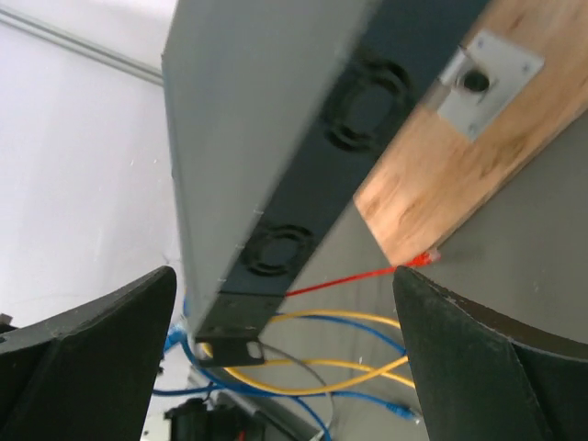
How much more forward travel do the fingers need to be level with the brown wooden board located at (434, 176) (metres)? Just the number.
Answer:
0.247
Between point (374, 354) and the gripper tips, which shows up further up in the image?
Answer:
the gripper tips
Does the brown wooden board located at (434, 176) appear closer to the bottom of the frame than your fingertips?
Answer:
no
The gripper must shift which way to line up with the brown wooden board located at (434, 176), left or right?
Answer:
right
